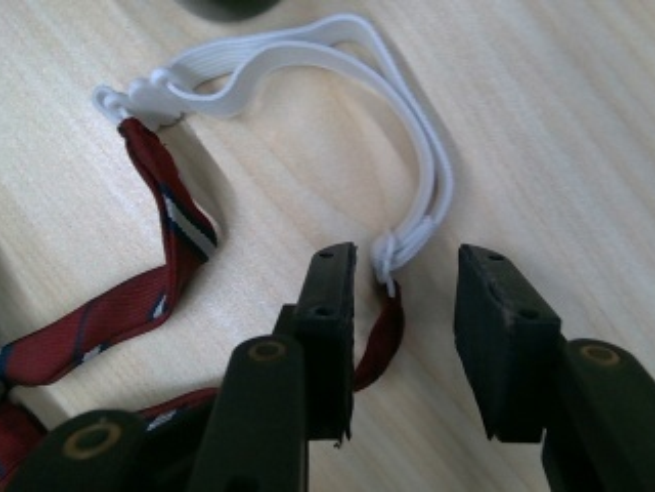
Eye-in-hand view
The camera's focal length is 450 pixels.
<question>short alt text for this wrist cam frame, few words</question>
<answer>Open gripper above tie with elastic strap</answer>
<question>Can you tell if the spot at pixel x=369, y=23 is more than 2 in away from the camera? (yes/no)</question>
<answer>Yes</answer>
<question>Depth to the spot at pixel x=111, y=187, please. Give it in inches. Tell me briefly.</question>
<answer>5 in.</answer>
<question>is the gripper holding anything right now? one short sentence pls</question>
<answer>No, the jaws are open with nothing gripped between them.</answer>
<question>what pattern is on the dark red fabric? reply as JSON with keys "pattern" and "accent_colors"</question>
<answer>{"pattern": "diagonal stripes", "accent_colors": ["navy", "white"]}</answer>
<question>The red strap near x=385, y=333 — depth, in inches? Tell me briefly.</question>
<answer>Somewhere near 5 in.</answer>
